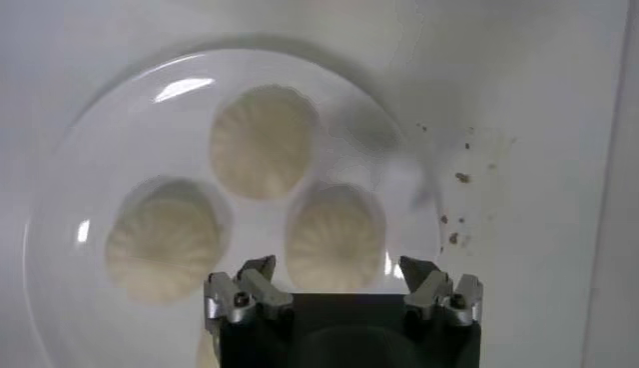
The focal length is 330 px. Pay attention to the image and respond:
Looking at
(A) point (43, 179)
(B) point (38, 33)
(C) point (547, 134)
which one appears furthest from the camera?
(C) point (547, 134)

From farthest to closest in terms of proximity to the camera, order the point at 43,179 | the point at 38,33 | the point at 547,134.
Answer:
the point at 547,134 → the point at 38,33 → the point at 43,179

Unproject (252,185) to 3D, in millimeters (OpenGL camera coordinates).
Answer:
(-58, 0, -267)

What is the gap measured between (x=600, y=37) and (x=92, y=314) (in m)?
0.508

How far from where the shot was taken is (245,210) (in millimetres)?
269

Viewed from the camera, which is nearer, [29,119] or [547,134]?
[29,119]

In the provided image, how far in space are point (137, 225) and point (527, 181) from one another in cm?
33.8

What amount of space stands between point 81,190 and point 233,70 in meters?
0.144

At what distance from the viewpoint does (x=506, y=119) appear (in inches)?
11.84

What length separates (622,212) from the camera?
1.049 feet

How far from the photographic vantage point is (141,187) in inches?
10.07

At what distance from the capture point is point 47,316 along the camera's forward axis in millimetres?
239

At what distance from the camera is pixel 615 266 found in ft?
1.059

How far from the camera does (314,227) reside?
0.277 metres

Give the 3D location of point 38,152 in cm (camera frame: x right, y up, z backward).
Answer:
(-22.4, 2.6, -25.5)

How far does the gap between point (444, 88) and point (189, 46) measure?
0.728ft

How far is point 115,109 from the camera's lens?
9.29 inches

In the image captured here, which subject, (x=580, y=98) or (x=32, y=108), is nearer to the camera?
(x=32, y=108)

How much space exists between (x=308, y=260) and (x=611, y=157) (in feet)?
1.017

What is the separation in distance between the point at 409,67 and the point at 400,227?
0.141 metres

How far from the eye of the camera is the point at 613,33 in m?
0.311

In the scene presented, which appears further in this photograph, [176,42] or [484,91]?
[484,91]

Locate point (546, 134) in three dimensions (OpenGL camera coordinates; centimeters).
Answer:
(21.1, 4.8, -30.6)
